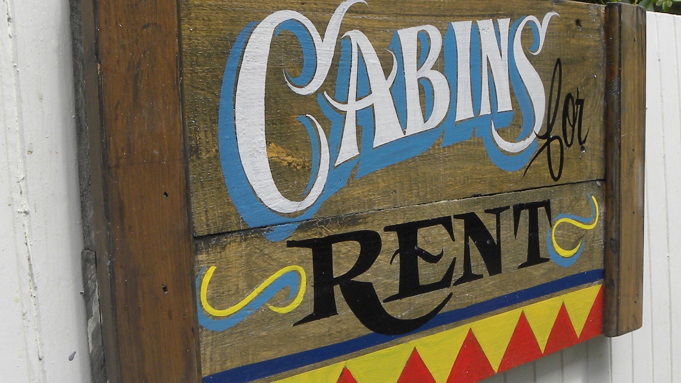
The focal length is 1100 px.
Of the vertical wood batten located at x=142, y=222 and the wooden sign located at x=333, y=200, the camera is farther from the wooden sign.
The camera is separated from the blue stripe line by 44in.
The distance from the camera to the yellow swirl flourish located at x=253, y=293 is 40in.
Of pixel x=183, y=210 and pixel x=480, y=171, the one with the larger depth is pixel x=480, y=171.
